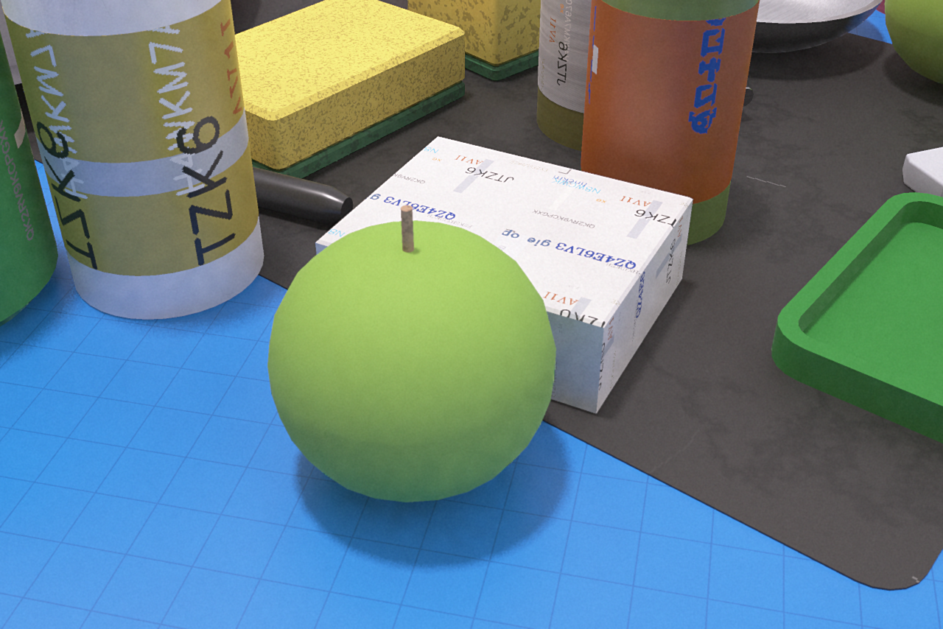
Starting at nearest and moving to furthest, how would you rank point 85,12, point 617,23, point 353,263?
point 353,263
point 85,12
point 617,23

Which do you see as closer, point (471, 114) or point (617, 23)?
point (617, 23)

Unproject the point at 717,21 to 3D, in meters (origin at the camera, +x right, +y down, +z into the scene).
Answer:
(0.067, -0.080, 0.303)

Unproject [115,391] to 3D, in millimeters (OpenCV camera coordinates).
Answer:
(-94, 20, 291)

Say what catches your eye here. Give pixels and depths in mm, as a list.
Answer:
- sponge [342, 80]: 379 mm

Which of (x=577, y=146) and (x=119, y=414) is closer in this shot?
(x=119, y=414)

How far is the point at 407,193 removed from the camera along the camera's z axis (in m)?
0.315

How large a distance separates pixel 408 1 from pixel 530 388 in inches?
10.74

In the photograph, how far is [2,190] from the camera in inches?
11.57

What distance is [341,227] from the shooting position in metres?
0.301

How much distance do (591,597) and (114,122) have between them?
0.539 feet

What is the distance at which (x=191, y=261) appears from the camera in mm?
308

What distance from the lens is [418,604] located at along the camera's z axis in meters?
0.235

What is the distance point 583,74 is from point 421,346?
187mm

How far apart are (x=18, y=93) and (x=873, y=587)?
0.360 meters

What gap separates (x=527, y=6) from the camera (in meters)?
0.435

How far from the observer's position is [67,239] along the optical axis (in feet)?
1.021

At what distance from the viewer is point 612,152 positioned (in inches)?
13.11
